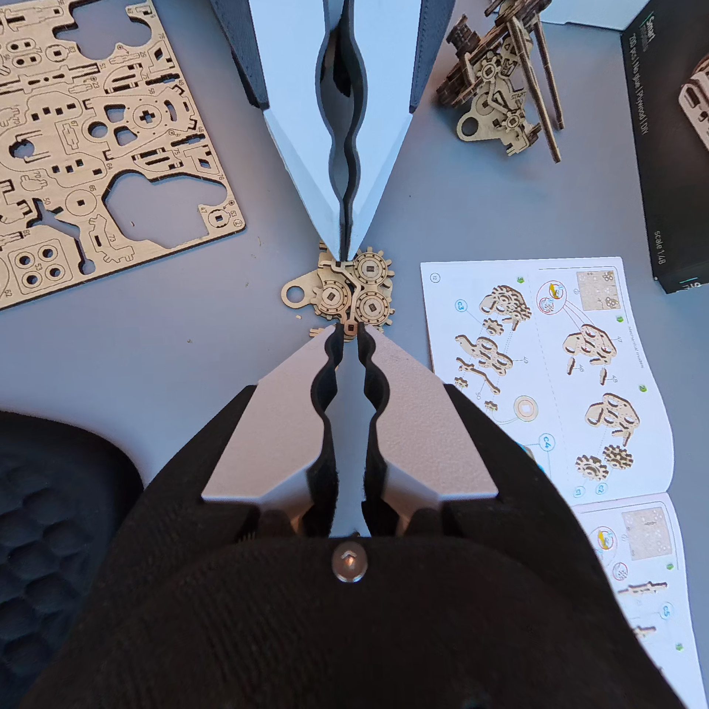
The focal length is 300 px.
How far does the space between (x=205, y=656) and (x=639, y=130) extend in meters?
0.341

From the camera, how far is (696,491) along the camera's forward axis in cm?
18.7

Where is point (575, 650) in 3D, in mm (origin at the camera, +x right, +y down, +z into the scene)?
(30, 41, 41)

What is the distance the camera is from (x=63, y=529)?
13.0 cm

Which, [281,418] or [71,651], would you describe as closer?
[71,651]

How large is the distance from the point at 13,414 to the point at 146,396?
0.187 ft

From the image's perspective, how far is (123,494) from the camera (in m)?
0.140

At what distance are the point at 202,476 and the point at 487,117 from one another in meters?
0.235

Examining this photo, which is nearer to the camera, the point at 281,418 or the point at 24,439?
the point at 281,418

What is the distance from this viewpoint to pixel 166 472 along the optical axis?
6.9cm

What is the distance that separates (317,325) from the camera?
17.2cm

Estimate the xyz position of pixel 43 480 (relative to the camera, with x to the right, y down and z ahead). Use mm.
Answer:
(-136, 55, 130)

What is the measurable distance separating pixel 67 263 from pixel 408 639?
214mm

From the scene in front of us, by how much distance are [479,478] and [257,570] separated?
48mm

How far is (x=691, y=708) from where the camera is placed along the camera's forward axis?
17.0 cm

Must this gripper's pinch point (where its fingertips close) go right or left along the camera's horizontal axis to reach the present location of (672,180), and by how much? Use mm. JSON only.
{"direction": "right", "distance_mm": 204}

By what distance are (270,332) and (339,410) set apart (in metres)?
0.059

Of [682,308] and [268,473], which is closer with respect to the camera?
[268,473]

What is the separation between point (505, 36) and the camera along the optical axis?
0.152m

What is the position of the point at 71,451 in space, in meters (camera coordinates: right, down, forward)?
(-0.129, 0.044, 0.136)

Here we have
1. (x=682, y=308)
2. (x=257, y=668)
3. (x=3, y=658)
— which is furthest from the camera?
(x=682, y=308)

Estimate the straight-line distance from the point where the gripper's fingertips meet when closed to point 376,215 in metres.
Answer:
0.080

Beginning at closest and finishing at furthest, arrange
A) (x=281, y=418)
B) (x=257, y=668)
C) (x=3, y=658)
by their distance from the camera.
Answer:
(x=257, y=668), (x=281, y=418), (x=3, y=658)

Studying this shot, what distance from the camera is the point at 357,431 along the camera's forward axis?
16.8 cm

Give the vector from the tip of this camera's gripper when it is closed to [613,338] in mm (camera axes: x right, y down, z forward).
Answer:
(169, 3, 39)

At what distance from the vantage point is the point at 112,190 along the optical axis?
0.166 m

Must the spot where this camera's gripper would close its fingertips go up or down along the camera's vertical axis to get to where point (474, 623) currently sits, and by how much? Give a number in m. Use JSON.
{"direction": "down", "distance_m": 0.052}
